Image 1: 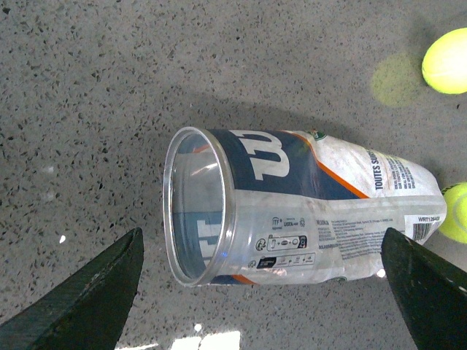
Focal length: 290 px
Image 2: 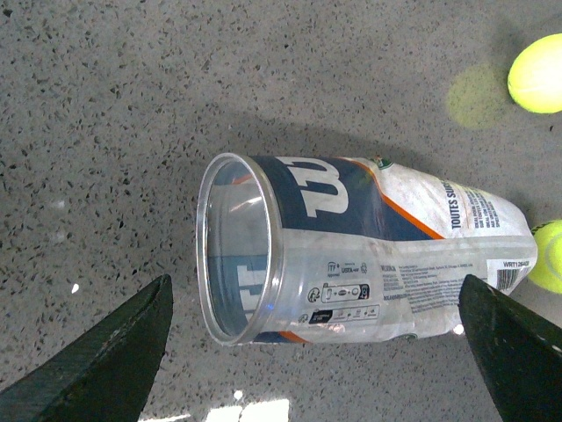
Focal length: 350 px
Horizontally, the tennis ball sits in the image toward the right.
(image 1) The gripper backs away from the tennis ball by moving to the left.
